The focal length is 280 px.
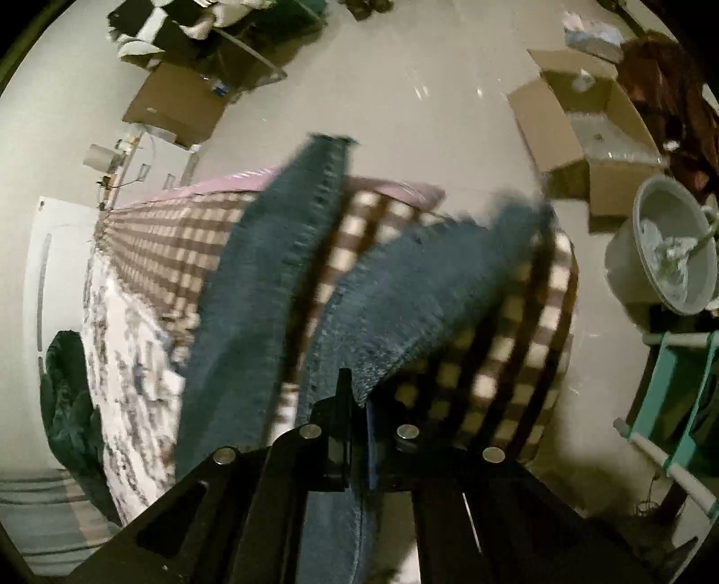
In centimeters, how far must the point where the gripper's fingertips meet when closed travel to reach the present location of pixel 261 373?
15.1

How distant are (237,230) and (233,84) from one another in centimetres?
152.5

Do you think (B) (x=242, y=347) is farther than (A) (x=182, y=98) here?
No

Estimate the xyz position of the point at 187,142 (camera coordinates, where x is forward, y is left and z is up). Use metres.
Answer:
(1.209, 1.032, 0.978)

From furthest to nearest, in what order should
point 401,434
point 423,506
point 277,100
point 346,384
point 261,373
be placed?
point 277,100 > point 261,373 > point 346,384 > point 401,434 > point 423,506

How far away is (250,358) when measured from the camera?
0.822 feet

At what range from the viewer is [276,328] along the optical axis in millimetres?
243

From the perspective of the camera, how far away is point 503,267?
13.4cm

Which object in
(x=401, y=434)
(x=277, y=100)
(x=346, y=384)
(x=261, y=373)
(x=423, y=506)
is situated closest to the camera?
(x=423, y=506)

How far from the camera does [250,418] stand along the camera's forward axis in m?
0.237

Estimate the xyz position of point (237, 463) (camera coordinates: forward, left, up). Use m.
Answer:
(0.061, 0.033, -0.044)

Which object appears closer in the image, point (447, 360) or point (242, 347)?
point (447, 360)

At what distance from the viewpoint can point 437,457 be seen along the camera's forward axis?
0.211ft

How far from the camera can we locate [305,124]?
0.802 meters

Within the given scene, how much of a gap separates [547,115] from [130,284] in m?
0.965

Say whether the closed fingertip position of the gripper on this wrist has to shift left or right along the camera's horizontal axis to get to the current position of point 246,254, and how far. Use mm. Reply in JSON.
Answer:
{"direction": "left", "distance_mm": 116}

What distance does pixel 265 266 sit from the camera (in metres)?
0.253

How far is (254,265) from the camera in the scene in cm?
25.9

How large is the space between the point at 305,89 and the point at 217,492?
3.995 feet

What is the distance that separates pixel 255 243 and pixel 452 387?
0.222 meters

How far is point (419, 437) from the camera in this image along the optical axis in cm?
7.3

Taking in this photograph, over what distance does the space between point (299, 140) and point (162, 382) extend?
831mm

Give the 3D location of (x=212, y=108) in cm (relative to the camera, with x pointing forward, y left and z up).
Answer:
(113.4, 85.5, 114.4)

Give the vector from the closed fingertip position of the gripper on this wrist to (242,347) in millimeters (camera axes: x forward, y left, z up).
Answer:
(125, 117, -6)

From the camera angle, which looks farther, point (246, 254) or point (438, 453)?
point (246, 254)

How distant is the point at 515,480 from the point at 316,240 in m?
0.222

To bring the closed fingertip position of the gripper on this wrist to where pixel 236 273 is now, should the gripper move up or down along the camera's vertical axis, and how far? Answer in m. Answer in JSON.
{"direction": "up", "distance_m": 0.069}
